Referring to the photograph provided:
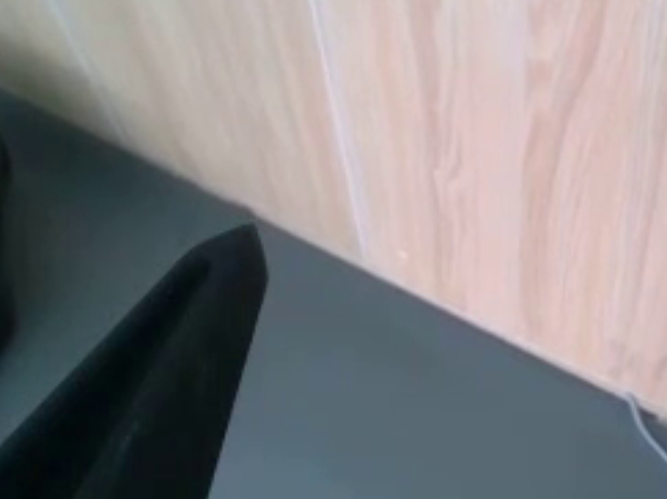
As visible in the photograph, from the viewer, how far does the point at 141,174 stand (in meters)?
1.365

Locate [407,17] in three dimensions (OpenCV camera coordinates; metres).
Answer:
(0.063, -0.189, 0.755)

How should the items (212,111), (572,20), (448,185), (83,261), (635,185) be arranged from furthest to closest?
(83,261)
(212,111)
(448,185)
(635,185)
(572,20)

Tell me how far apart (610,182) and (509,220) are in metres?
0.142

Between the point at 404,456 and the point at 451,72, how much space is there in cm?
49.5

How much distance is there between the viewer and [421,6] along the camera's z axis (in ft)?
2.417

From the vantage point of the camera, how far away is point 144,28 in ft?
3.342

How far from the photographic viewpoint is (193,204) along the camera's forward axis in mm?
1314

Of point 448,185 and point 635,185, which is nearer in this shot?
point 635,185

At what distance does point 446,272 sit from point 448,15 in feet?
1.160

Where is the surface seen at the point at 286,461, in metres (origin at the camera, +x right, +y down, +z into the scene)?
(-0.051, 0.252, 1.091)

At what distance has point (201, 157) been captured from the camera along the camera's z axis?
1150 mm

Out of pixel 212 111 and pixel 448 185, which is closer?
pixel 448 185

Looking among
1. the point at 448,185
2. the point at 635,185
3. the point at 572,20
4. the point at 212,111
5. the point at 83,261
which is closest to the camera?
the point at 572,20

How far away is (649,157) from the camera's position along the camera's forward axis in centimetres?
69.8

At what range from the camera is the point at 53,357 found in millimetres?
1196

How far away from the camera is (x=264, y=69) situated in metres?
0.934

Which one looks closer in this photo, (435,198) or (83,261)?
(435,198)

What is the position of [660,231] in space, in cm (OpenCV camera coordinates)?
(28.3, -1.6, 75.3)

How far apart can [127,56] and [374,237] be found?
336 millimetres

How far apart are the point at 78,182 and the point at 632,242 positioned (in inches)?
33.71

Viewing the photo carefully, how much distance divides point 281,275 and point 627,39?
2.297 ft

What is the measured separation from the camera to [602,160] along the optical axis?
2.404ft
